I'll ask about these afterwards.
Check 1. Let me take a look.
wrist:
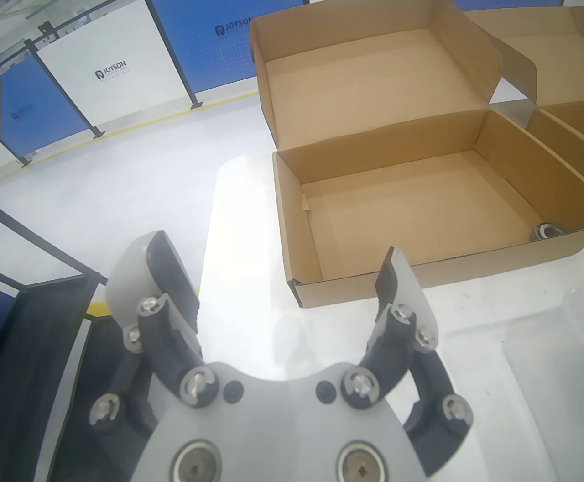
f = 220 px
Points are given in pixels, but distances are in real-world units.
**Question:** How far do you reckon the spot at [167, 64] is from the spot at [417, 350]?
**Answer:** Approximately 3.29 meters.

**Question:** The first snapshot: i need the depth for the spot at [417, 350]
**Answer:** The spot at [417, 350] sits about 0.08 meters away.

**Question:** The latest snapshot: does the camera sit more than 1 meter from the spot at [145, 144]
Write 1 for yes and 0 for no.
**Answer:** 1

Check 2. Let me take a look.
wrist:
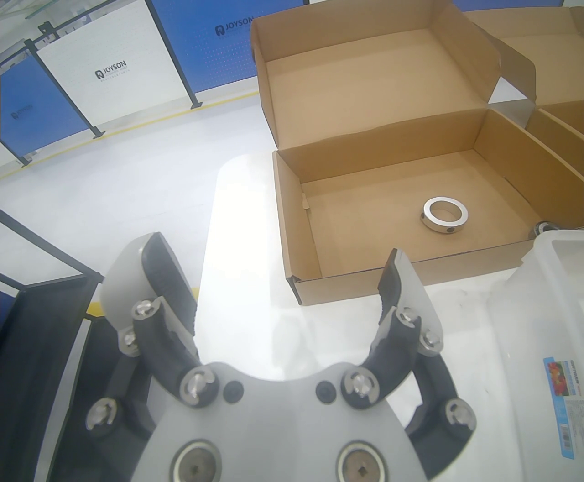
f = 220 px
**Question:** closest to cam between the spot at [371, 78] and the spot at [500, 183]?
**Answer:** The spot at [500, 183], it seems.

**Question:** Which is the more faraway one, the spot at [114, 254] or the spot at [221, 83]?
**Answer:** It's the spot at [221, 83].

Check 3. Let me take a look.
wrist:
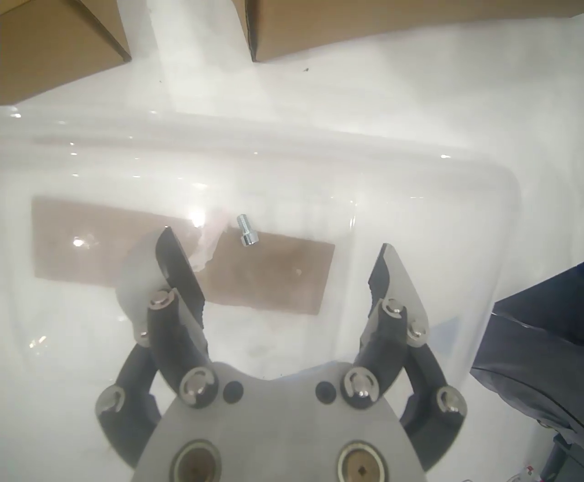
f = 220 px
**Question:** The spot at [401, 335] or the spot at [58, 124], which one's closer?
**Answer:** It looks like the spot at [401, 335] is nearer.

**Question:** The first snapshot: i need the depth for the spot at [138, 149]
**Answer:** It's about 2.33 meters away.

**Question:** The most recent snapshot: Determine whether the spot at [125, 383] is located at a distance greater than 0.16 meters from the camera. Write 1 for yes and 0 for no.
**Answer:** 0

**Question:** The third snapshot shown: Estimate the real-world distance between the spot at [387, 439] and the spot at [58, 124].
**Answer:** Roughly 0.23 meters.

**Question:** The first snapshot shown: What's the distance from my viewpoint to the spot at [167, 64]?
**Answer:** It's roughly 2.30 meters from the lens.

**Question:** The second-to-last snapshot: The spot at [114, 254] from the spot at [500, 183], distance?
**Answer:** Looks like 1.83 meters.

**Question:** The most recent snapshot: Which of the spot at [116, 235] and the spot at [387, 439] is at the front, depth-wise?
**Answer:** It looks like the spot at [387, 439] is nearer.

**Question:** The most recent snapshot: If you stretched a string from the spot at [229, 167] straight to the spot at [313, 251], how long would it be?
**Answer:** About 0.09 meters, straight-line.

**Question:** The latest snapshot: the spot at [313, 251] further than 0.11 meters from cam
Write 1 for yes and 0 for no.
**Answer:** 1

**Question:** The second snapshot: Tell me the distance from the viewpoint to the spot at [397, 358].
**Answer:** Looks like 0.06 meters.

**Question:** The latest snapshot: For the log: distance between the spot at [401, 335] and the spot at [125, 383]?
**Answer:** Roughly 0.09 meters.

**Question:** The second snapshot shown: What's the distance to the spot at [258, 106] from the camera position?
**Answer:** It's about 2.35 meters away.

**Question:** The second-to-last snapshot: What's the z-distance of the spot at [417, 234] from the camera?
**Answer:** 0.27 meters, roughly.

